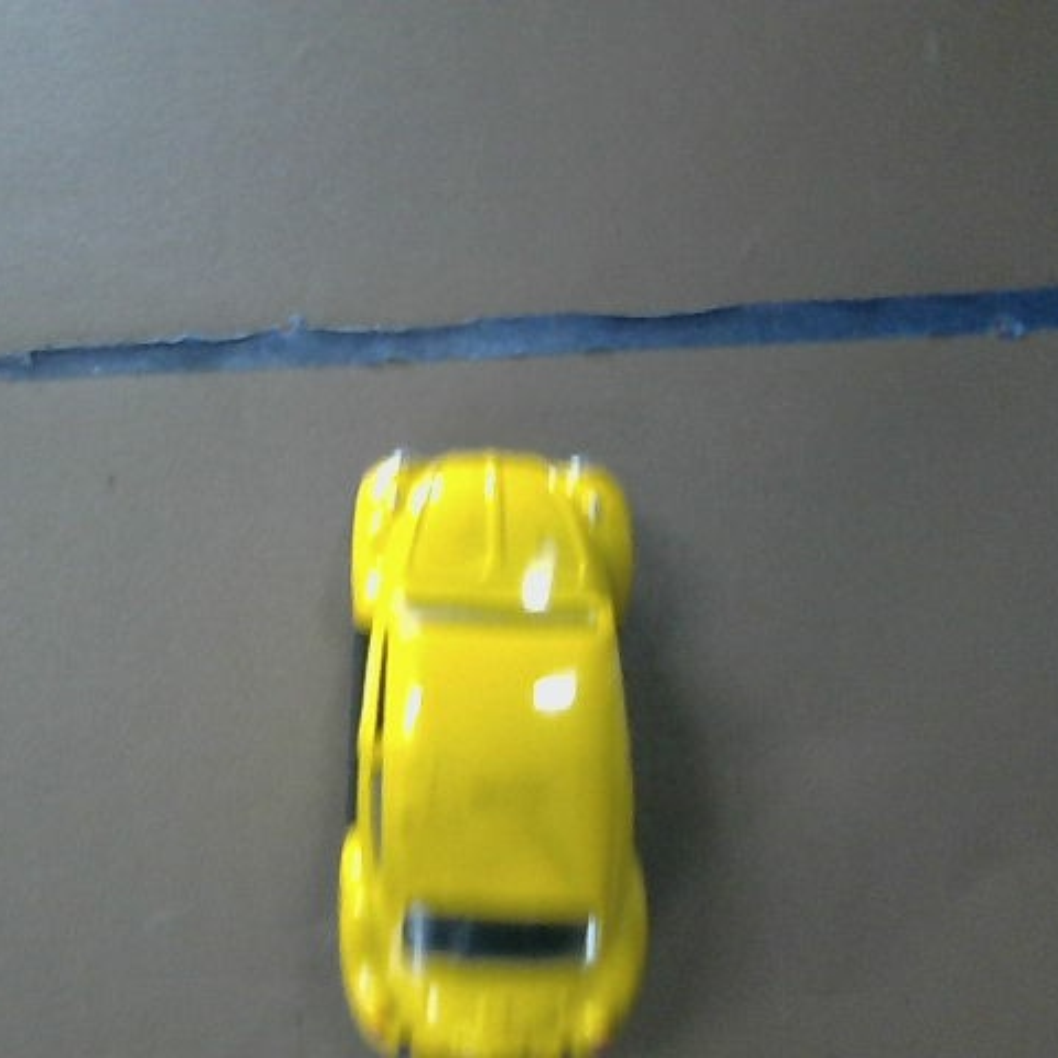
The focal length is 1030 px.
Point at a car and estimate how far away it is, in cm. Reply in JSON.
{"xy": [492, 891], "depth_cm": 14.2}
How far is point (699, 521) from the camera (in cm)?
19.4
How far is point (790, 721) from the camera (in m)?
0.181
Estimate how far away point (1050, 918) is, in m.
0.169
